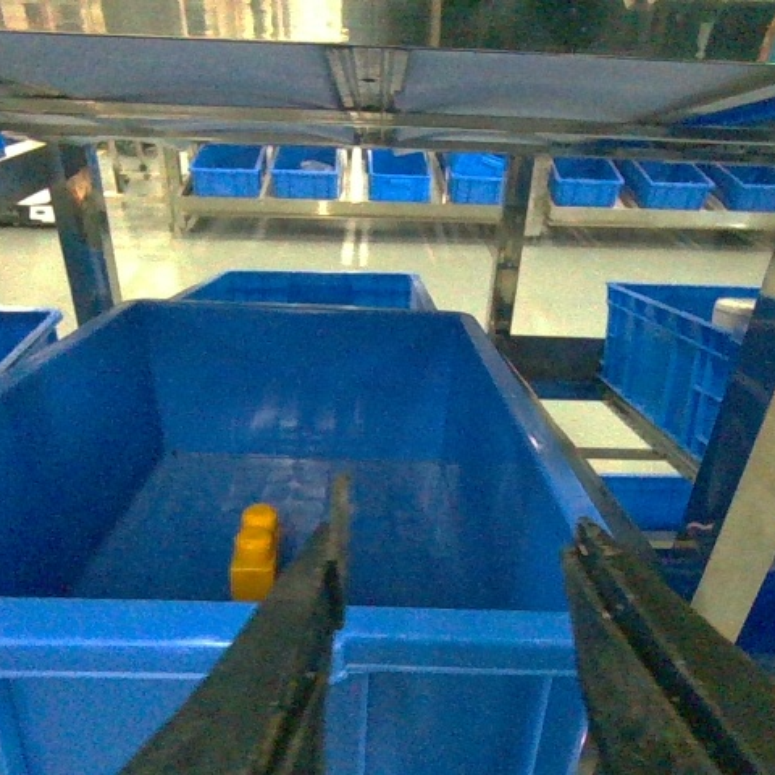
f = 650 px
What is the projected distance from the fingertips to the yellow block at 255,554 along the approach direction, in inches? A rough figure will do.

11 in.

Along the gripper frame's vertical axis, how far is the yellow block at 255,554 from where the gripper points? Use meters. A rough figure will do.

Down: 0.26 m.

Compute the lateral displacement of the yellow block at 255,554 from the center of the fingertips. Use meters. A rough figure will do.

Left: 0.11 m.

